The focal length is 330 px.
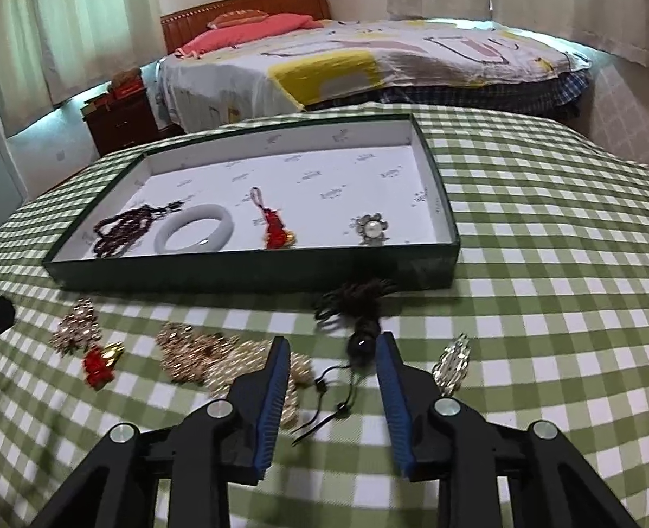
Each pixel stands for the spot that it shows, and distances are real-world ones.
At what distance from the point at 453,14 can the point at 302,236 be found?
185.4 cm

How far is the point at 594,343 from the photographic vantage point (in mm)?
139

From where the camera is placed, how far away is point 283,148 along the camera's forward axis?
0.351 meters

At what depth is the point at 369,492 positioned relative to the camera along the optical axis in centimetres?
11.3

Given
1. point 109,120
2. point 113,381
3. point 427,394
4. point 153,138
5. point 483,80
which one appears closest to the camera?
point 427,394

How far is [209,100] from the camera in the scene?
2.747 ft

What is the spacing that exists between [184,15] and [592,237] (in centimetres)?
267.4

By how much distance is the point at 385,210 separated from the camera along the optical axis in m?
0.249

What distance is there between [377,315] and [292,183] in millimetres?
172

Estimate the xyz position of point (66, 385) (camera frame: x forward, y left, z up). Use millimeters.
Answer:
(164, 176, -82)

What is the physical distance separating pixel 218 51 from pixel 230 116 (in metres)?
1.245

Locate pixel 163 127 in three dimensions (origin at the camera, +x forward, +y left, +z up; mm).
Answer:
(2085, 1183, 998)

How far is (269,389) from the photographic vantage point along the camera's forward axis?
0.293 ft

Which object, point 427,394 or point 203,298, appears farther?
point 203,298

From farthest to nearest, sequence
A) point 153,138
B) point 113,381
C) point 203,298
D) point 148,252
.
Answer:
point 153,138 > point 148,252 > point 203,298 > point 113,381

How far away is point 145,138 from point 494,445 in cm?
235.7

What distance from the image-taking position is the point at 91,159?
6.522ft

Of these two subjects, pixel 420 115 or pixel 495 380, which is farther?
pixel 420 115

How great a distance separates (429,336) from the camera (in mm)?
166

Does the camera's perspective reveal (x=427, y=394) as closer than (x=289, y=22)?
Yes

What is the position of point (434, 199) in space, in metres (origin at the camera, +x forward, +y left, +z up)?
(0.224, -0.078, 0.045)

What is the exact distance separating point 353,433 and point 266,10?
112.61 inches

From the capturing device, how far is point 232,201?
0.963ft
